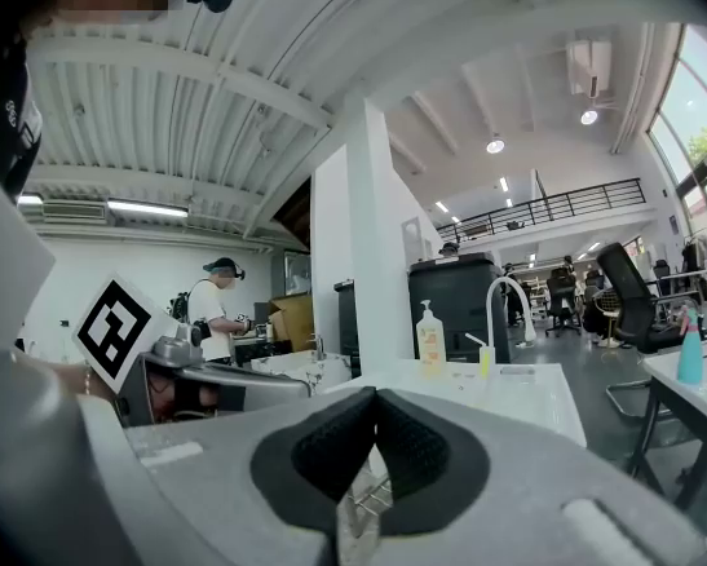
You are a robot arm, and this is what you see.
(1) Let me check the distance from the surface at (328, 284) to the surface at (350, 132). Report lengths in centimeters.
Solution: 132.0
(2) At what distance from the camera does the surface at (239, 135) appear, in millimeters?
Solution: 1652
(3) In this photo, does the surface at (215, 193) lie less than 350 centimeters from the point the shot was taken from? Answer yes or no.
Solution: Yes
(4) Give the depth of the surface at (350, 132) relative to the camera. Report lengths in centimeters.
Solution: 122.6
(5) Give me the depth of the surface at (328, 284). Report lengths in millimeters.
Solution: 1921
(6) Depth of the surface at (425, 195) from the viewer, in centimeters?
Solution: 524.3
